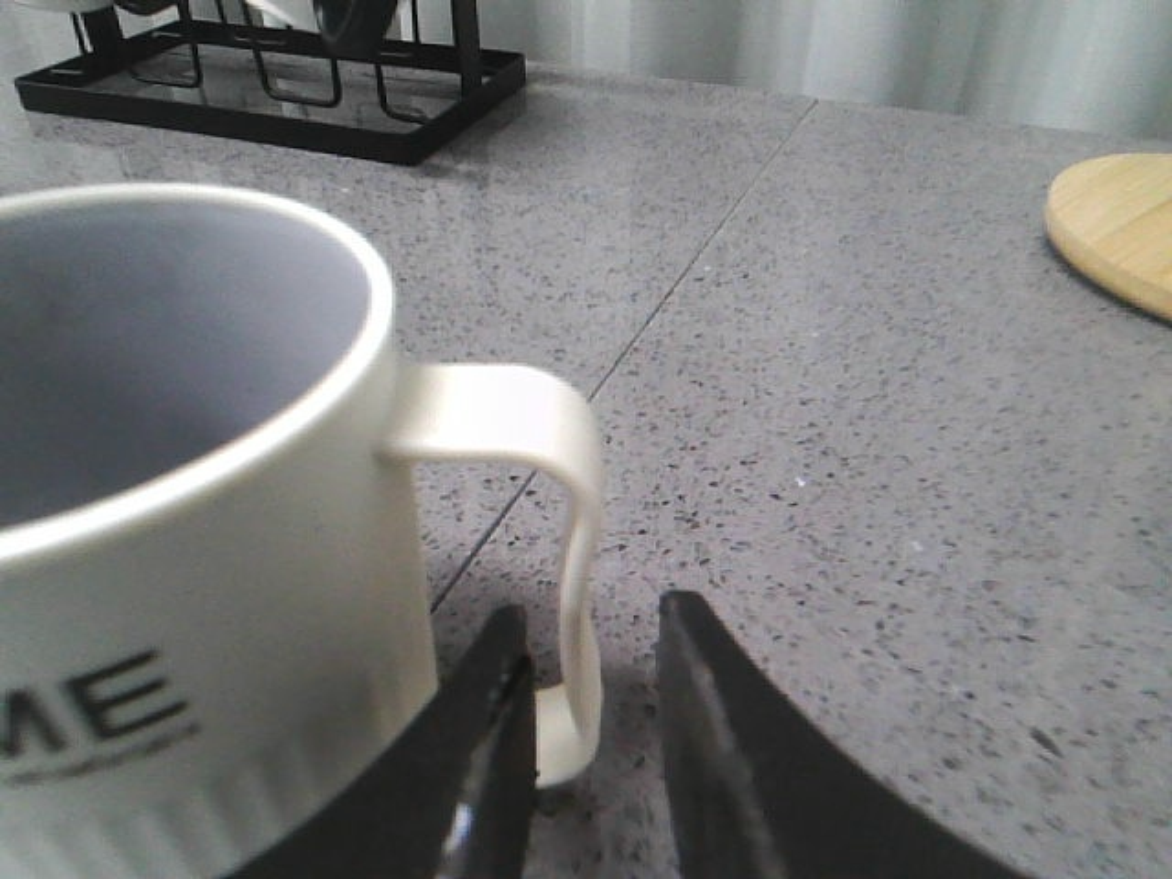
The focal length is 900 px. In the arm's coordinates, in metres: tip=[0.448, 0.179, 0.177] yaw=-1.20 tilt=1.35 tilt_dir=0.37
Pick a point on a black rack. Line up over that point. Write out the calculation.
Black rack: at (433, 90)
Where the gripper would land: (603, 665)
Error right in the image ≈ -0.079 m
Error up in the image ≈ 0.403 m
Image right, in the arm's axes = (cos(yaw), sin(yaw)) = (cos(-1.20), sin(-1.20)) = (0.362, -0.932)
Image up, in the arm's axes = (-sin(yaw), cos(yaw)) = (0.932, 0.362)
Move = error right × image right + error up × image up = -0.079 × (0.362, -0.932) + 0.403 × (0.932, 0.362) = (0.347, 0.220) m
Target = tip + move = (0.448, 0.179) + (0.347, 0.220) = (0.795, 0.399) m
Distance to move = √(0.347² + 0.220²) = 0.411 m
Lined up before moving (within 0.02 m)? 0.411 ≥ 0.02, so no
